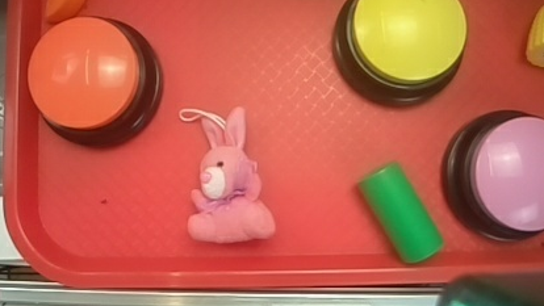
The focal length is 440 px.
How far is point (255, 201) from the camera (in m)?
0.283
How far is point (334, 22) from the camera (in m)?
0.302
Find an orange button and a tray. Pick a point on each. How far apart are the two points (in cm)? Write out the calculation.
Orange button: pixel (83, 79), depth ≈ 26.4 cm
Tray: pixel (95, 216), depth ≈ 29.6 cm
Gap across the image ≈ 8.7 cm
Depth gap = 29.6 - 26.4 = 3.2 cm
Straight-line distance = √(gap across the image² + depth gap²) = √(8.7² + 3.2²) = 9.3 cm
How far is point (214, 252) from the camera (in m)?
0.296
